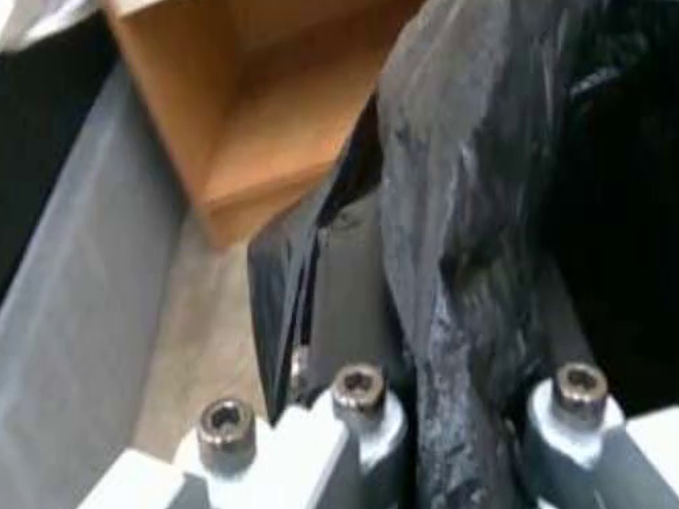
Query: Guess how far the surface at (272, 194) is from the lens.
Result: I'd estimate 853 mm.
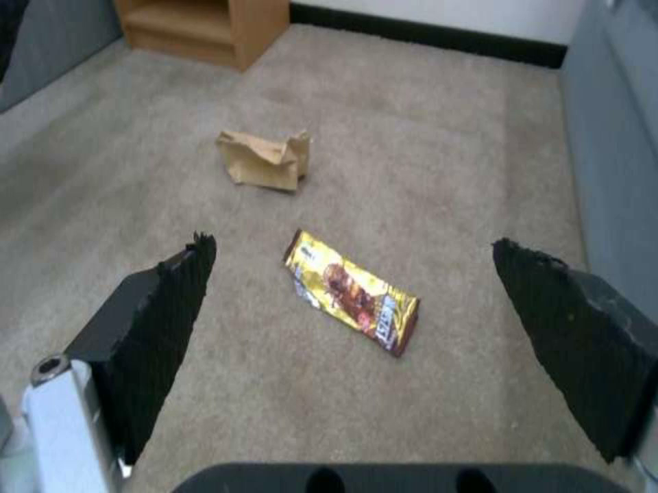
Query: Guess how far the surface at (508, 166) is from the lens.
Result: I'd estimate 675 mm.
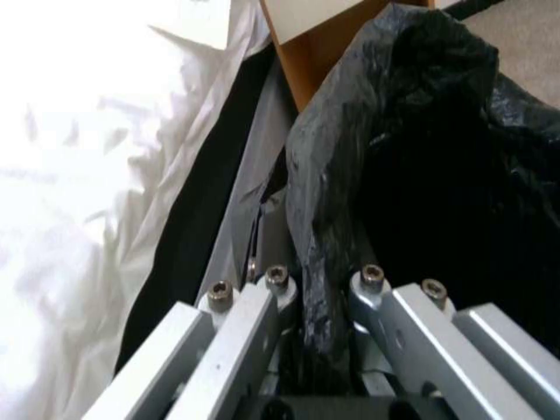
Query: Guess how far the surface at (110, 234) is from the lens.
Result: I'd estimate 332 mm.
